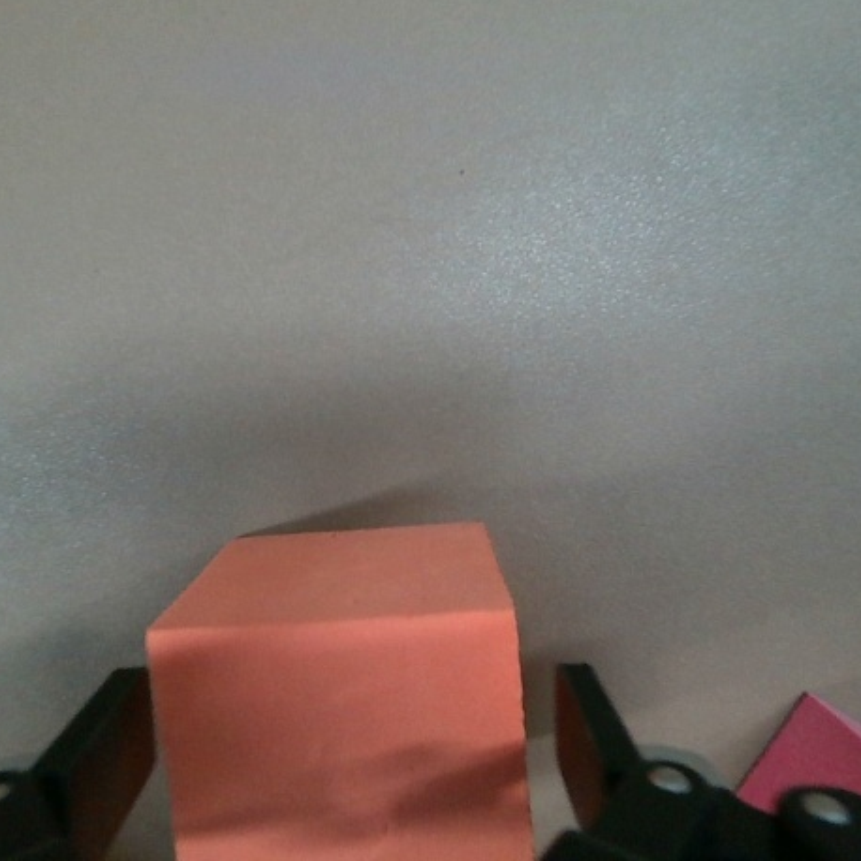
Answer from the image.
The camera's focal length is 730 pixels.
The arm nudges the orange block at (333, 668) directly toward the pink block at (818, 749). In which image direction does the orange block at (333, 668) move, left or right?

right

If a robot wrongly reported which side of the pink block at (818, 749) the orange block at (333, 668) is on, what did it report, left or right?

right

